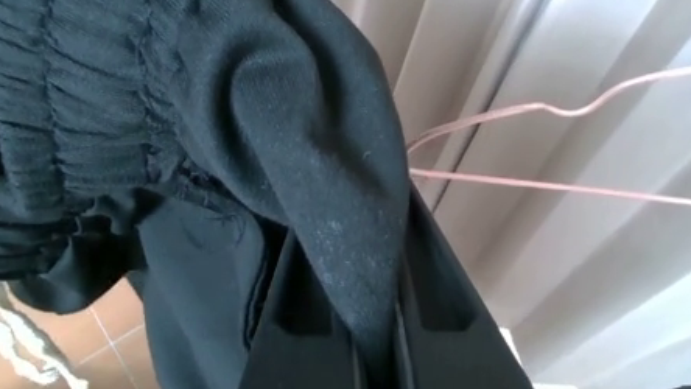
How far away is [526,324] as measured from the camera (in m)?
1.25

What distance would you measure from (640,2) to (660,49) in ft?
0.22

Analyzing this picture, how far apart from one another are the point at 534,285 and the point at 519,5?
24.43 inches

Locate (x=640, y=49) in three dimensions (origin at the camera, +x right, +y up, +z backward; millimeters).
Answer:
(401, 199, -704)

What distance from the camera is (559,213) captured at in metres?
0.96

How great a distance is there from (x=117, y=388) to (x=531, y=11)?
1.12m

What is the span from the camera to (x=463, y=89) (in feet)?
3.21

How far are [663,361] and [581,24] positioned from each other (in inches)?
25.67

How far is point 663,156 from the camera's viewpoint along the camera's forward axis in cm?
75.6

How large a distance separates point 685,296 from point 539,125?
36.8 centimetres

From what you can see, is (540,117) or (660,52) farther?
(540,117)

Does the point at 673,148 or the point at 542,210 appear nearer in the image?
the point at 673,148

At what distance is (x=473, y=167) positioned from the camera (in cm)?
106.2

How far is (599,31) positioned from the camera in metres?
0.73

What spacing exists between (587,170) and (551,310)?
41.1 centimetres

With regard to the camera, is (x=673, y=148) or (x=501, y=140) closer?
(x=673, y=148)

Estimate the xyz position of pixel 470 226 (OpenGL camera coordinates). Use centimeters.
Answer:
(28.7, -7.5, -118.0)

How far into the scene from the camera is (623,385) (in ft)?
3.54

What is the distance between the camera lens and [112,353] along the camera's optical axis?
44.84 inches

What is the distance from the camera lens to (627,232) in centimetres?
87.4

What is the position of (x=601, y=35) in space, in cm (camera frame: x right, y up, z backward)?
(36.4, 22.7, -73.3)
